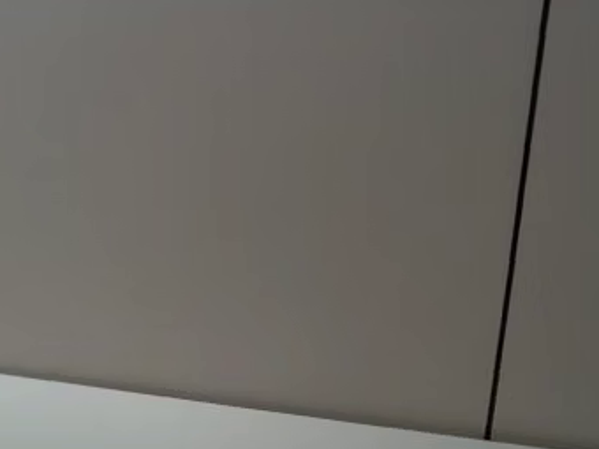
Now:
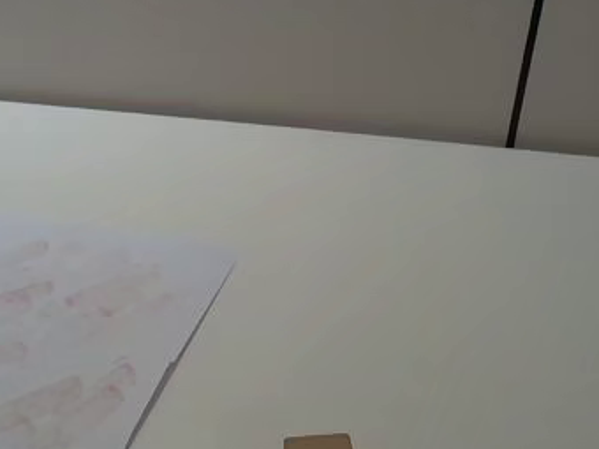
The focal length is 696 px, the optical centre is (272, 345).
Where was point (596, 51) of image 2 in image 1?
[544, 380]
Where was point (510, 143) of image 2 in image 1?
[487, 434]
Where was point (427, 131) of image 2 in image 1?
[427, 426]
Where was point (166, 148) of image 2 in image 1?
[236, 433]
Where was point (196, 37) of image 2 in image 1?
[261, 355]
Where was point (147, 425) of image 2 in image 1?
out of view
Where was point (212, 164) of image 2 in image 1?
[272, 447]
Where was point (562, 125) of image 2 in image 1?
[526, 426]
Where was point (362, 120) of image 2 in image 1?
[379, 416]
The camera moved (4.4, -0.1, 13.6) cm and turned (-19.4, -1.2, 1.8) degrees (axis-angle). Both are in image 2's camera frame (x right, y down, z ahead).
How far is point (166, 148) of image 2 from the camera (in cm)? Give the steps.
Match in image 1: (236, 433)
Lens distortion: small
Corrected for the turn = (236, 433) rotated by (19.4, 1.2, -1.8) degrees = (249, 196)
Disparity in x = 249 - 166 = 83 px
Pixels from centre = 249 - 272 = -23 px
Depth = (focal length * move right - pixels from centre * move ahead) / disparity = (696 * 4.4 - (-23) * 13.6) / 83 = (3062.4 - (-312.8)) / 83 = 3375.2 / 83 = 40.7 cm
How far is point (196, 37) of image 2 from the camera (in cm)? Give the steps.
Match in image 1: (261, 355)
Lens distortion: small
Corrected for the turn = (261, 355) rotated by (19.4, 1.2, -1.8) degrees = (272, 111)
Disparity in x = 272 - 196 = 76 px
Pixels from centre = 272 - 272 = 0 px
Depth = (focal length * move right - pixels from centre * move ahead) / disparity = (696 * 4.4 - 0 * 13.6) / 76 = (3062.4 - 0) / 76 = 3062.4 / 76 = 40.3 cm
